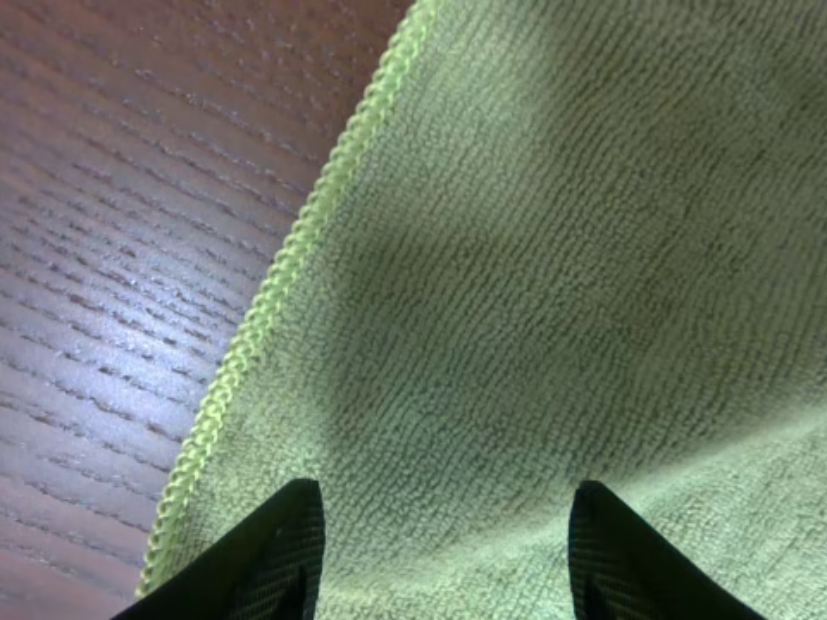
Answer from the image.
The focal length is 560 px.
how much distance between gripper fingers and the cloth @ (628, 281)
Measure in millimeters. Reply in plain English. About 58 millimetres.
